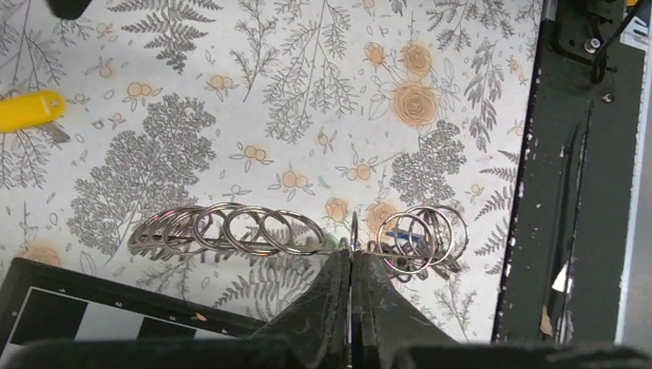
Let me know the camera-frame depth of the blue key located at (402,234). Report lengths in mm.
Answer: 369 mm
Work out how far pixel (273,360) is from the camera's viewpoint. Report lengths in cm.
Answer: 3.4 cm
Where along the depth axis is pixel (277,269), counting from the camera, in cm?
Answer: 35.0 cm
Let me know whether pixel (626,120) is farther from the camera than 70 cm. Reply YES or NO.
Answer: NO
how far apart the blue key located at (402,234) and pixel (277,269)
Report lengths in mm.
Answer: 104 mm
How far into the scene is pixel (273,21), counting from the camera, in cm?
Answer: 38.4 cm
